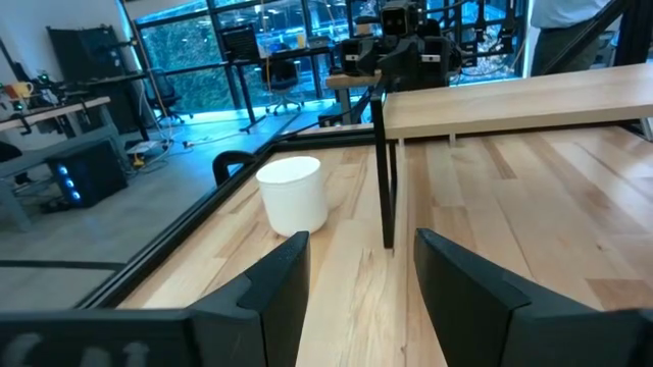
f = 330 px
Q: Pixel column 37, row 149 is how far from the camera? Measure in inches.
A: 113.2 inches
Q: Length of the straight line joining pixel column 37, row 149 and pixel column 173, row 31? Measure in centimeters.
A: 235.3 centimeters
